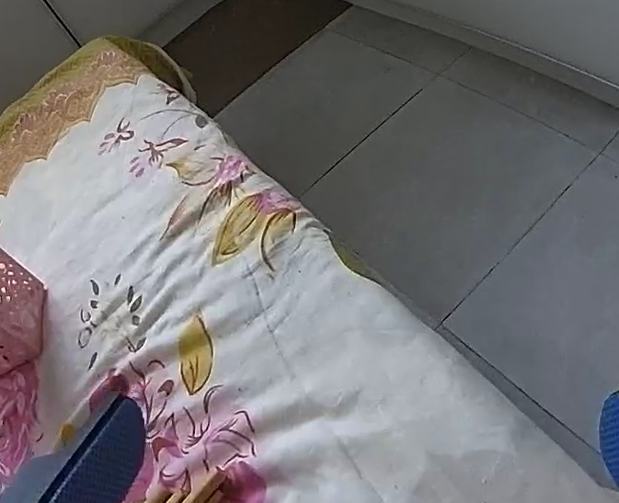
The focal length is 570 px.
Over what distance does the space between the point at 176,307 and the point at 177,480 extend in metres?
0.108

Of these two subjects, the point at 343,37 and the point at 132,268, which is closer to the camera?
the point at 132,268

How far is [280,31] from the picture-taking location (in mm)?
1091

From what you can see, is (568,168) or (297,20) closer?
(568,168)

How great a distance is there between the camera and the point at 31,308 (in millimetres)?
392

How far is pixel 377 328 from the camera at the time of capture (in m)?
0.271

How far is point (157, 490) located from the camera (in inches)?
10.81

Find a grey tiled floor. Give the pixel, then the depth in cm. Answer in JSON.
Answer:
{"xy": [568, 222], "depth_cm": 60.4}

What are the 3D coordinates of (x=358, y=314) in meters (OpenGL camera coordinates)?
(0.024, -0.031, -0.281)

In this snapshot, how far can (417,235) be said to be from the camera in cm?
68.8

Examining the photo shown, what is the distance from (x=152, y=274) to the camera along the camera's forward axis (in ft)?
1.202

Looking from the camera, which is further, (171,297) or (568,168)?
(568,168)

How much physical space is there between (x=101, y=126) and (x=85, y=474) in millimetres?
484

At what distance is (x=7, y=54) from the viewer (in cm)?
103.6

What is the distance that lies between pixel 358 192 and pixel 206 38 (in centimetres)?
66.0

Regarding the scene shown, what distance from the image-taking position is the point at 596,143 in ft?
2.111

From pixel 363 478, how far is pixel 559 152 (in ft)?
1.858

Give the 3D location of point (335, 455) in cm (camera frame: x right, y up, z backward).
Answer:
(1.0, -9.1, -24.3)
